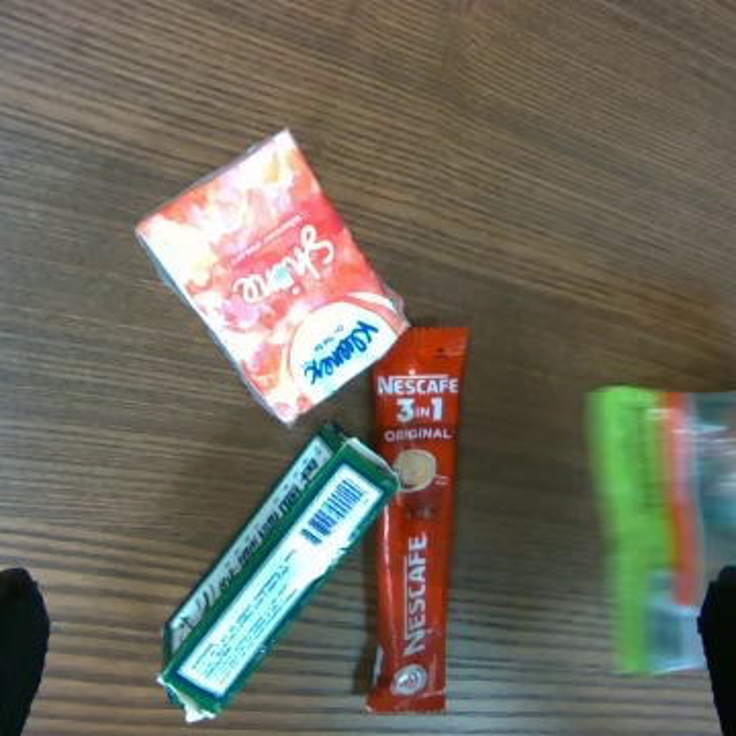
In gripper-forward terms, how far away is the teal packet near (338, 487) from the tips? 10.1 cm
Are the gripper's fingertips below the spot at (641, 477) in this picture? Yes
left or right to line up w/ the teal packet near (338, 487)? Left
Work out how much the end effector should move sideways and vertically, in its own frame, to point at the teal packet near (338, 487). 1.2 cm to the left and 5.4 cm down
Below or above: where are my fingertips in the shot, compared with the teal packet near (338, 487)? Below
